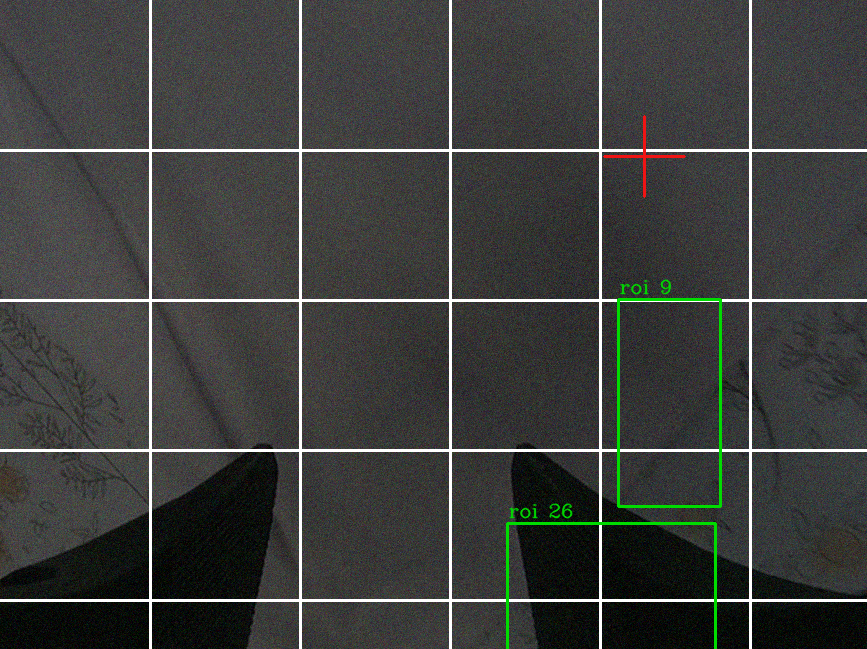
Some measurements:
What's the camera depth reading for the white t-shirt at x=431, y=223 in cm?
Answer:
20.4 cm.
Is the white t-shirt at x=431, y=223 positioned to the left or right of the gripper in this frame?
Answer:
Right.
